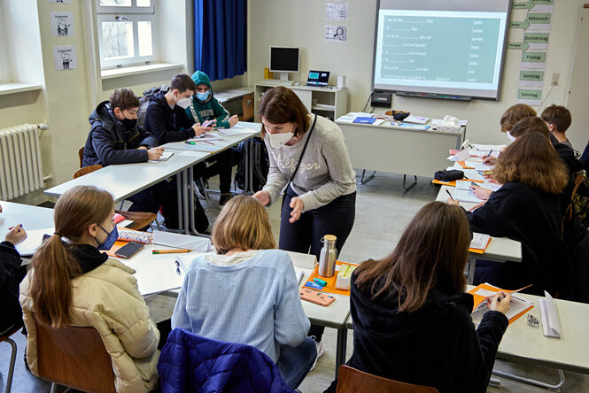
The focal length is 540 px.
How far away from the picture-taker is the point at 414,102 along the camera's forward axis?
264 inches

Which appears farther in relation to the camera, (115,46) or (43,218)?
(115,46)

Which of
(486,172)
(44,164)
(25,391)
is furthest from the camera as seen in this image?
(44,164)

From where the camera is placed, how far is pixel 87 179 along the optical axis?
11.3ft

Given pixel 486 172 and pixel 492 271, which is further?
pixel 486 172

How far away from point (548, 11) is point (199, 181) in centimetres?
425

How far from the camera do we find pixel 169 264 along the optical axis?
93.5 inches

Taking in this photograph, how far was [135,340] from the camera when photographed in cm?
176

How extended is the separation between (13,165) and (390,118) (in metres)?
3.69

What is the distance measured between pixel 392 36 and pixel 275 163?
171 inches

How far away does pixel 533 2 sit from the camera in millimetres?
5957

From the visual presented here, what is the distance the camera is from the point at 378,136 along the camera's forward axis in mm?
5484

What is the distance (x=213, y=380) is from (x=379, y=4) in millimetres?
5880

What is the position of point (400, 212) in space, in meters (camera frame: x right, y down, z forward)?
(1.00, 0.15, 5.08)

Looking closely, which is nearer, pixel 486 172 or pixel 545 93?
pixel 486 172

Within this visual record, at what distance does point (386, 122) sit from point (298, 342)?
419 cm

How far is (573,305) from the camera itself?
209 centimetres

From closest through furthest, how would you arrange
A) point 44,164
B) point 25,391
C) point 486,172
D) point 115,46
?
point 25,391 → point 486,172 → point 44,164 → point 115,46

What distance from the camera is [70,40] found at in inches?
181

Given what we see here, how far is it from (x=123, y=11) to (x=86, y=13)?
0.93m

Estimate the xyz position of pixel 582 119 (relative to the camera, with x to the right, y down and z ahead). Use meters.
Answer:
(3.18, -0.85, 5.97)

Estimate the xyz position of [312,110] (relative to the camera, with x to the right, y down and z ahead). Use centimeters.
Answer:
(23, -113, 708)

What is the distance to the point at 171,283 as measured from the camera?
7.26ft
